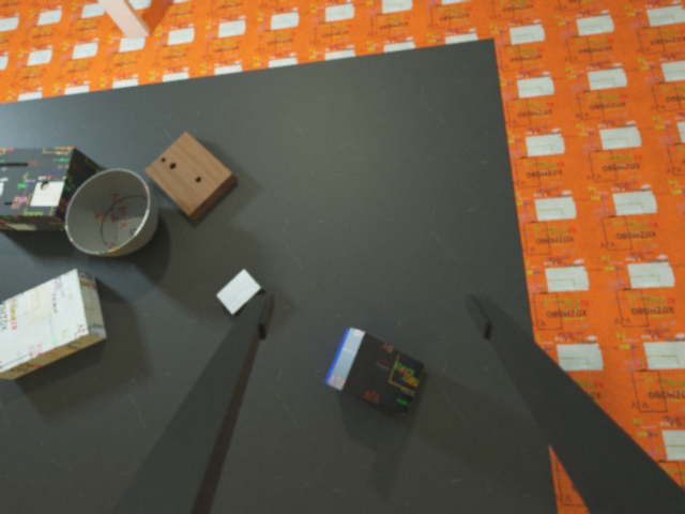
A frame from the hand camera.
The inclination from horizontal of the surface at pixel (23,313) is 0 degrees.
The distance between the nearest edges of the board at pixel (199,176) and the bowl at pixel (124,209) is 19 mm.
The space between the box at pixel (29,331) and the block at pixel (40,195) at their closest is 81 mm.
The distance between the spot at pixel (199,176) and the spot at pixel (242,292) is 194 mm.
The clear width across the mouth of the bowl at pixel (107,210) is 120 mm.
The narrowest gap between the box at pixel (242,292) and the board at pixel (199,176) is 121 mm.
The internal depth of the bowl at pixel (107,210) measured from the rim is 62 mm.
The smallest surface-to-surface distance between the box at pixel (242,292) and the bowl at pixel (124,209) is 128 mm.
